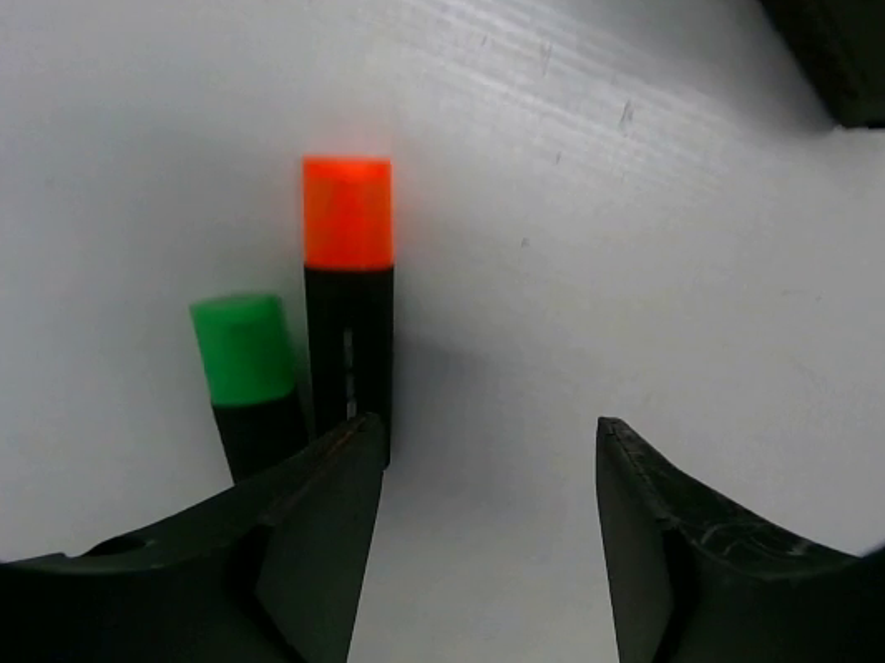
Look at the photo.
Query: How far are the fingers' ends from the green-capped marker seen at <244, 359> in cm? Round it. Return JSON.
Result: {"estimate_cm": 10}
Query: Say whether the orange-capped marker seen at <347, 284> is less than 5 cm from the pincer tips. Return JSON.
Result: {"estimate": false}
